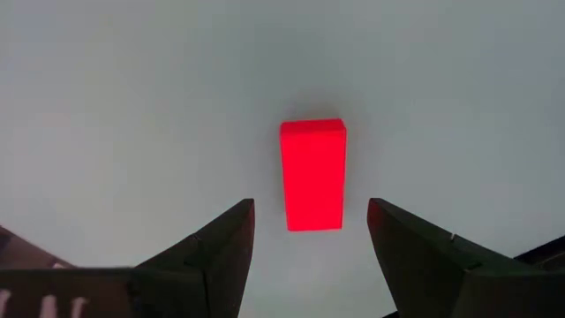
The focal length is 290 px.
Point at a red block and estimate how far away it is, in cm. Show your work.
Location: (312, 138)
Edge pixels: (283, 176), (344, 173)
Size in the image = √((344 − 283)² + (176 − 173)²) = 61 px
Actual size ≈ 3.0 cm
Depth = focal length × actual size / size in the image = 290 × 3.0 / 61 = 14.3 cm
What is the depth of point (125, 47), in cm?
13.2
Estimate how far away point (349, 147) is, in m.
0.15
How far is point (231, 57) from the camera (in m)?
0.13
